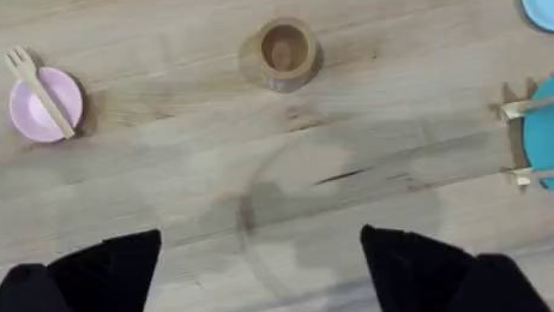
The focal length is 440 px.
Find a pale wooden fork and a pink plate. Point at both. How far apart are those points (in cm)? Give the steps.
Pale wooden fork: at (20, 65), depth ≈ 46.6 cm
Pink plate: at (31, 119), depth ≈ 47.3 cm
Difference across the image ≈ 5.7 cm
Depth difference = 47.3 − 46.6 = 0.7 cm
Total distance = √(difference across the image² + depth difference²) = √(5.7² + 0.7²) = 5.7 cm
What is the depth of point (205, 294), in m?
0.474
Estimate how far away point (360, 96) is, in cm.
46.0
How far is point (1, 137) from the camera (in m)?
0.480
